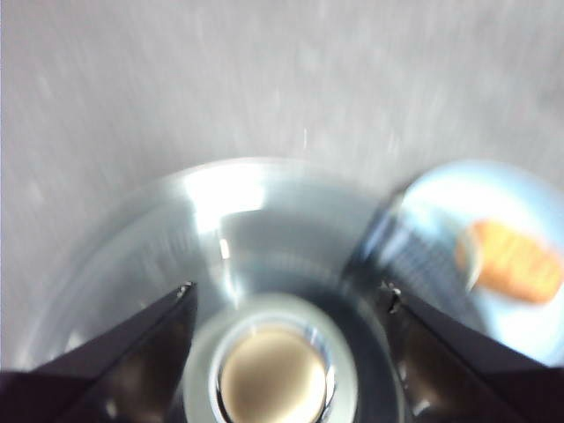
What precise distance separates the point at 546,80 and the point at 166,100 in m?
0.440

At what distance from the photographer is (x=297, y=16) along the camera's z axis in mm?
499

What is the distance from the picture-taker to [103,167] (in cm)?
39.2

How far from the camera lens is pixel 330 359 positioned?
159 mm

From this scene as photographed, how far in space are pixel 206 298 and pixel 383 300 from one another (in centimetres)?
16.6

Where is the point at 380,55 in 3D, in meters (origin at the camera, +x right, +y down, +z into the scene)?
(0.109, -0.186, 0.478)

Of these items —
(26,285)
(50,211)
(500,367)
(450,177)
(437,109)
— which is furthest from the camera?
(437,109)

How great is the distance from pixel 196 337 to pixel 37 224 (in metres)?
0.270

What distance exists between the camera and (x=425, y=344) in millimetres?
98

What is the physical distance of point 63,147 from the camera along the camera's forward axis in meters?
0.400

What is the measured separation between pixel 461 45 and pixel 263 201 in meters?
0.379

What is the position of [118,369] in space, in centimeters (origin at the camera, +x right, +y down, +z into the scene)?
(-3.5, 3.2, 8.2)

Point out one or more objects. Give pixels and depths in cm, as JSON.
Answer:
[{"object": "knob", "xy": [269, 380], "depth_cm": 14.3}]

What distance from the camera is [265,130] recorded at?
1.391 ft

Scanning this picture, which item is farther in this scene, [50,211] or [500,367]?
[50,211]

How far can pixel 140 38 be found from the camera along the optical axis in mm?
468

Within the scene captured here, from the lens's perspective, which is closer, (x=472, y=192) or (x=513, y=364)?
(x=513, y=364)

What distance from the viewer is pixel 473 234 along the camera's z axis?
1.121 ft
